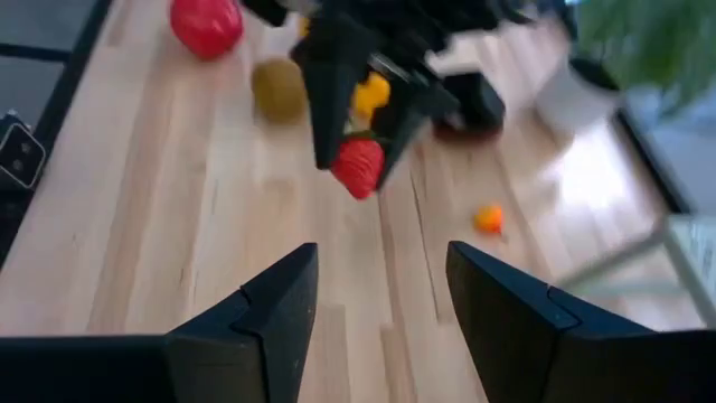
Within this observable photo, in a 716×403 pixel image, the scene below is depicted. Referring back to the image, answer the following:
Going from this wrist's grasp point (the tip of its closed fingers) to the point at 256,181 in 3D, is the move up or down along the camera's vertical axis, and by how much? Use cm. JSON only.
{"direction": "up", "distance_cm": 3.6}

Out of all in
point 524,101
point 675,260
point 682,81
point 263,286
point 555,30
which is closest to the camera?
point 263,286

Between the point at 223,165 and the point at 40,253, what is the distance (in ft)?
0.54

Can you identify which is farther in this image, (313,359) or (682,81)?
(682,81)

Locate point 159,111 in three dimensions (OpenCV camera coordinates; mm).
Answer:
(-212, -95, 391)

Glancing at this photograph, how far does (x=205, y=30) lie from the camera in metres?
0.40

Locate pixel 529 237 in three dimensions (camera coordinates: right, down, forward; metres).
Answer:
(0.195, 0.043, 0.411)

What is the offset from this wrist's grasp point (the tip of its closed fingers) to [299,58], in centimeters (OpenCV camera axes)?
(-4.5, -10.2, 10.8)

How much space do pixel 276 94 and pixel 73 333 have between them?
273 millimetres

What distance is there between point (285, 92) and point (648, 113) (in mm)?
557

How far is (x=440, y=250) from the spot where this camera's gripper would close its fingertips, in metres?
0.28

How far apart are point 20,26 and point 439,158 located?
19.63 inches

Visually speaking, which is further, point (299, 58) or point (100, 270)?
point (100, 270)

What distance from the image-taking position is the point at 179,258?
0.32 meters

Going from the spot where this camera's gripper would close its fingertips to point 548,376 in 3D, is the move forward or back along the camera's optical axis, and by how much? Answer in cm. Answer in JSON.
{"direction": "back", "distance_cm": 4.9}

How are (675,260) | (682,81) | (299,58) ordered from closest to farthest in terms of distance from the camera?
(299,58), (675,260), (682,81)

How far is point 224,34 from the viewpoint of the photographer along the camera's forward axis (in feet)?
1.34

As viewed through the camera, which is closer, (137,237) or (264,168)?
(137,237)

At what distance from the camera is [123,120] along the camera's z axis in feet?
1.23

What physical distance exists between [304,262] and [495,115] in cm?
38.2

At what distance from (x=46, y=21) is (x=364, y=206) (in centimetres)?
42.6

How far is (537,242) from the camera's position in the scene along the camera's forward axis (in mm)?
409

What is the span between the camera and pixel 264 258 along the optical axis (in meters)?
0.34

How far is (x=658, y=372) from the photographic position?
0.134 ft

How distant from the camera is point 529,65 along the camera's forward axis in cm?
58.3

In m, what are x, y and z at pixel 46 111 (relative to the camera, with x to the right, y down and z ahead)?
(-0.310, -0.088, 0.361)

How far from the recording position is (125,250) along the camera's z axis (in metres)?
0.31
